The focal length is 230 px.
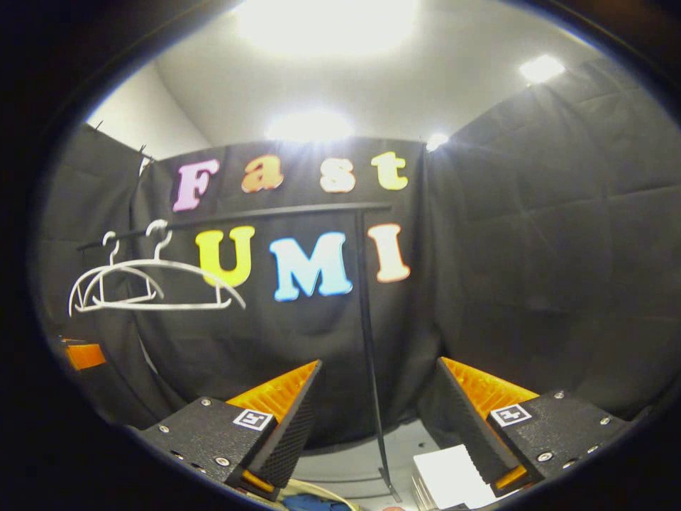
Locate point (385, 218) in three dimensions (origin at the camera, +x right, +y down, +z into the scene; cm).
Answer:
(22.8, -21.4, 113.1)

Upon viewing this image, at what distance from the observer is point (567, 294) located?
0.375 m

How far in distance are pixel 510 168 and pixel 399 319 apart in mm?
915

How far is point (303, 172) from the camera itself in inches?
46.31

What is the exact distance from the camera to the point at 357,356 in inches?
38.24

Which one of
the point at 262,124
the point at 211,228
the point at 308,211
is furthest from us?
the point at 262,124

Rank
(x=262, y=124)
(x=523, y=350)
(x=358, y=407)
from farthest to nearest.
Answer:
(x=262, y=124), (x=358, y=407), (x=523, y=350)

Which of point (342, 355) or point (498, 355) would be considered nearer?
point (498, 355)

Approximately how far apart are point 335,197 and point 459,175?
2.105ft

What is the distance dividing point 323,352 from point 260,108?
327.1 centimetres

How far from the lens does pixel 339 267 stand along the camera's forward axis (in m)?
1.053

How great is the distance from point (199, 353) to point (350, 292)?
0.859 meters

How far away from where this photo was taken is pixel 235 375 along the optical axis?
863 mm

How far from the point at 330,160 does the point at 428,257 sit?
2.691ft

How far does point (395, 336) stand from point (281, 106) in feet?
10.675

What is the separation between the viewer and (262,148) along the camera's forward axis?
1.194 metres

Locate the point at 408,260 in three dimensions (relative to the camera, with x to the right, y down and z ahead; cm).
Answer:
(34.4, 3.0, 110.2)

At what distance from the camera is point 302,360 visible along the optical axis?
0.929m

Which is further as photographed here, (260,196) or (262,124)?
(262,124)

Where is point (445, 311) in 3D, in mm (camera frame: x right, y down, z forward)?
(497, 305, 967)

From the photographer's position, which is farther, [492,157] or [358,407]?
[358,407]

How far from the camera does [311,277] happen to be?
103.7 cm

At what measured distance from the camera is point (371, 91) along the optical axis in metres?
2.103
